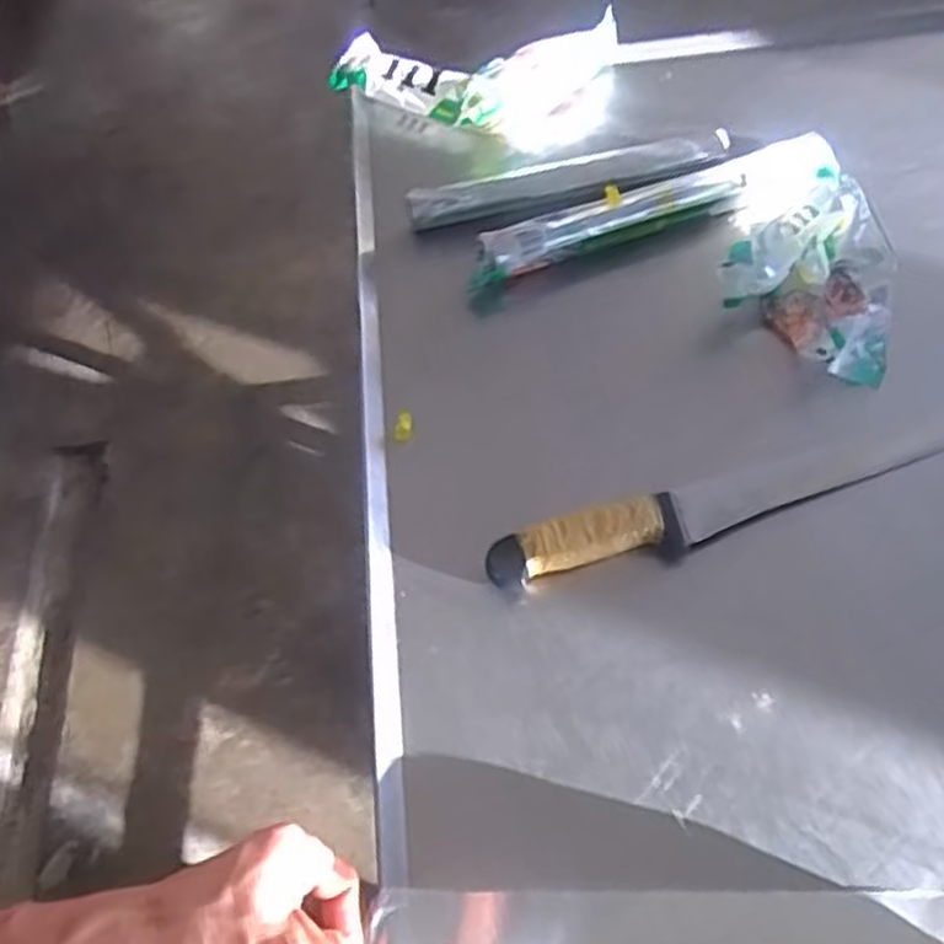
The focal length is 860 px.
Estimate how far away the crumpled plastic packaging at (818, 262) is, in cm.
74.4
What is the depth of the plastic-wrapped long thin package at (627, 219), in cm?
78.6
